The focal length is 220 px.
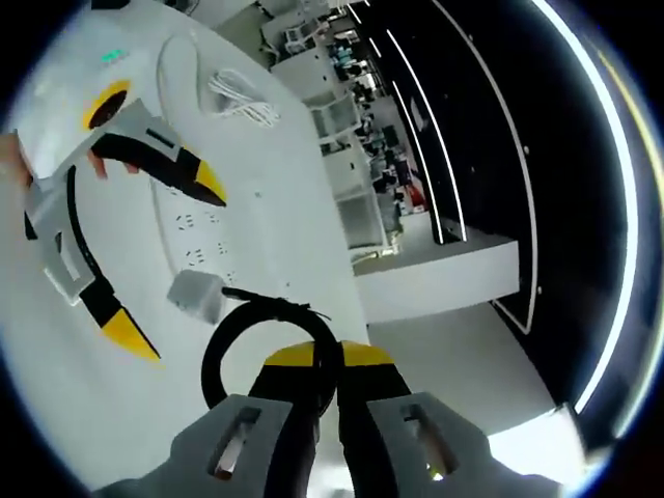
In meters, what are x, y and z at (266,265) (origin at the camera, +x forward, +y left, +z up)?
(0.418, 0.127, -0.033)

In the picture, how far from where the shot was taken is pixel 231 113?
0.36 meters

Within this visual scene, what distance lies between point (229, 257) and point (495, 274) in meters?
2.86

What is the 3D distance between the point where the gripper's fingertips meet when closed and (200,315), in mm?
109

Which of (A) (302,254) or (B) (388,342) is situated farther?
(B) (388,342)

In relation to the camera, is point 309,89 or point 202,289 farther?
point 309,89

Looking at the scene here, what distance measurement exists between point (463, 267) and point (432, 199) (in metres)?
3.46

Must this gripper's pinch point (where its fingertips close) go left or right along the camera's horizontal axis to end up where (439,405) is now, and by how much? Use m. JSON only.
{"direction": "right", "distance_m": 0.024}

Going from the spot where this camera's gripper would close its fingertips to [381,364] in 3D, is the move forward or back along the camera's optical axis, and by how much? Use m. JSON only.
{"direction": "back", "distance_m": 0.045}

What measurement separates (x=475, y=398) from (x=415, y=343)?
1.39m

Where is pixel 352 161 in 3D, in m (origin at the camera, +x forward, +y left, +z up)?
(2.163, -0.224, 0.910)

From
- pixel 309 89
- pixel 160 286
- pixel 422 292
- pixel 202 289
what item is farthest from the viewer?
pixel 422 292

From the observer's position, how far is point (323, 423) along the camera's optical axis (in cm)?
45.2

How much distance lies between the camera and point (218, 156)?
33.1 centimetres

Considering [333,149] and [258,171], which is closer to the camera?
[258,171]

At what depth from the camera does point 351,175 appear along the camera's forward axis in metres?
2.17

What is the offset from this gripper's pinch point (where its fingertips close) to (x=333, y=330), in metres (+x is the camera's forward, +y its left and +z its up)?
(0.538, 0.002, -0.206)

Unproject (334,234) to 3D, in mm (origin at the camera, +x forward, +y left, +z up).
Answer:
(879, -15, 54)

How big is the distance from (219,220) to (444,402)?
2531 millimetres

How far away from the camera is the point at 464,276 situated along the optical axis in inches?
89.94

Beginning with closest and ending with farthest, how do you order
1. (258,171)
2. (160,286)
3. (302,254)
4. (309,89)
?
(160,286), (258,171), (302,254), (309,89)

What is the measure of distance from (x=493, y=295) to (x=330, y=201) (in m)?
2.55

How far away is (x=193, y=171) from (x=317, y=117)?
241.4 centimetres

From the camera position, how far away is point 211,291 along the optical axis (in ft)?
0.49

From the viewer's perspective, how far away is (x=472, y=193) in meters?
3.38

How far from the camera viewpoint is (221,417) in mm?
46

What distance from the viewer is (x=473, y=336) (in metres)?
2.46
